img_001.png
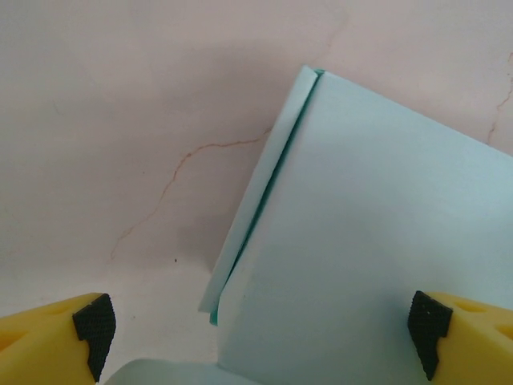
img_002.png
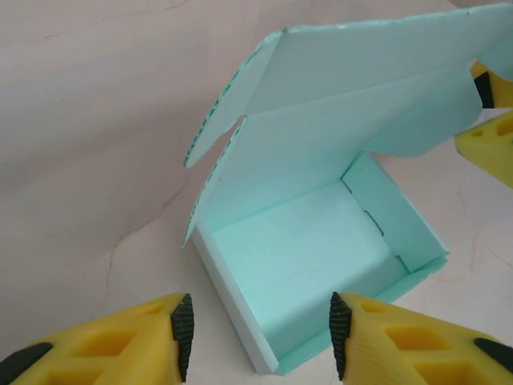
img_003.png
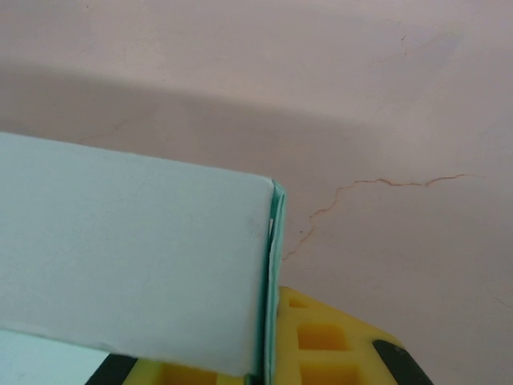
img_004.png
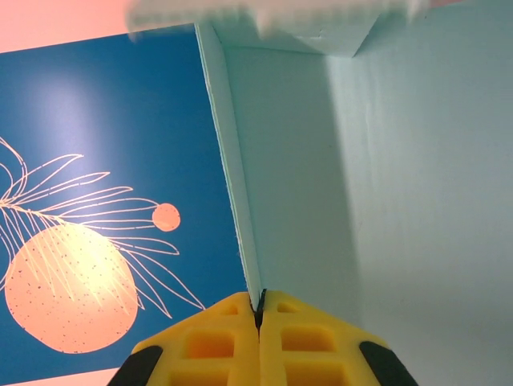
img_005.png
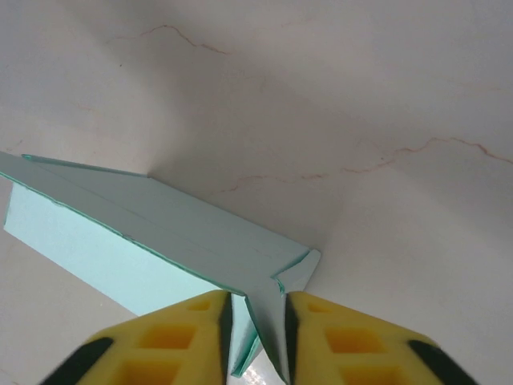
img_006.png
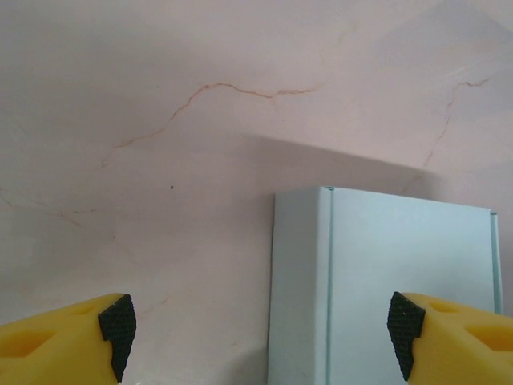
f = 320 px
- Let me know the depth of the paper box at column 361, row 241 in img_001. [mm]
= 102
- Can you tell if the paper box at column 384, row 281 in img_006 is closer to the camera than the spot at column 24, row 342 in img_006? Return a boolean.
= False
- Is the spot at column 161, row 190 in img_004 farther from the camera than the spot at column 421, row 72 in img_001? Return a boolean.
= True
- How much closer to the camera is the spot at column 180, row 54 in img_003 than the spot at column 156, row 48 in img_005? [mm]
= 67
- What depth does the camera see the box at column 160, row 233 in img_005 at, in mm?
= 134
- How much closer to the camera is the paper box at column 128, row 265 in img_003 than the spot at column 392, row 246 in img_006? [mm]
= 98
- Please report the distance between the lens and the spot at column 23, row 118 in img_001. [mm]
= 156
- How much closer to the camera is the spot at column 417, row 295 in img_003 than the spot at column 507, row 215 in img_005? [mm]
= 25
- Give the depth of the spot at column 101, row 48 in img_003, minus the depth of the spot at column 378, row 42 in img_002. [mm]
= 98
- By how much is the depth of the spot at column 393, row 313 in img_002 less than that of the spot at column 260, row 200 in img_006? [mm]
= 93
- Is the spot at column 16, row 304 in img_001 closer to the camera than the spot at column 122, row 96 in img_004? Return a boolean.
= True
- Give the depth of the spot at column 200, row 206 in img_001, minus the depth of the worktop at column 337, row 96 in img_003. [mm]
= -30
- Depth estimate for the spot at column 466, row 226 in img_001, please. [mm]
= 107
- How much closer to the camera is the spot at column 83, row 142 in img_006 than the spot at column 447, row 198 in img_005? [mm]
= 60
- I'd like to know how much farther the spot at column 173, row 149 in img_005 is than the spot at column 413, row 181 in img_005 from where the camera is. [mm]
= 61
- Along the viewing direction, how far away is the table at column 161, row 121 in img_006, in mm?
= 146
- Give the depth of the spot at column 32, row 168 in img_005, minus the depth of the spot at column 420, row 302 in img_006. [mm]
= 79
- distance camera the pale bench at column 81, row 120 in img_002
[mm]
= 259
